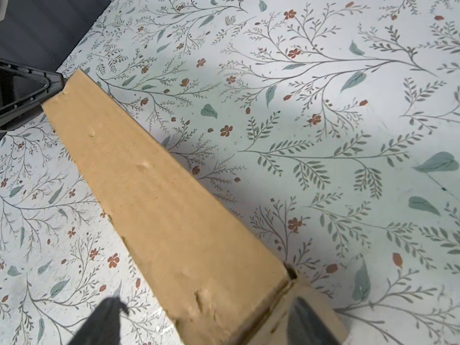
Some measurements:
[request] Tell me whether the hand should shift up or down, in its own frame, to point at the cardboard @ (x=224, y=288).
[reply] down
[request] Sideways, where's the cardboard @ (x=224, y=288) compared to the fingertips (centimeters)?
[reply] right by 1.1
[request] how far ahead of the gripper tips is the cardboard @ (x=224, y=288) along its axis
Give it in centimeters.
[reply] 3.3
